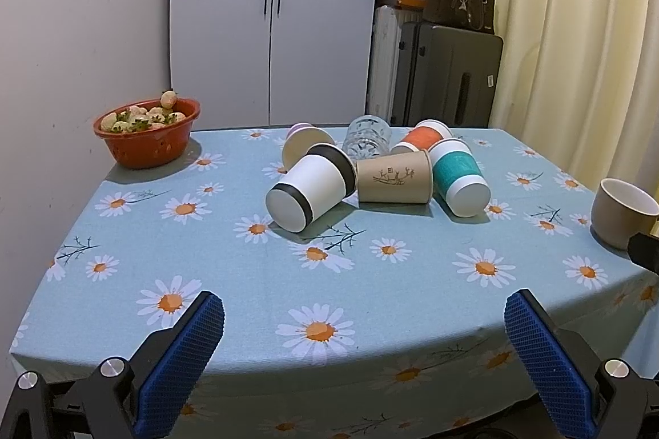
Work out how long the black-banded white paper cup near <318, 181> is. (in inches)
4.3 inches
Not the length, the width: how wide is the black-banded white paper cup near <318, 181> in inches?
2.4 inches
Guess how far the ceramic mug near <623, 209> is from the lens. (in inches)
14.1 inches
Please give distance of the black-banded white paper cup near <318, 181> from the ceramic mug near <623, 209>. (in inches)
14.7 inches
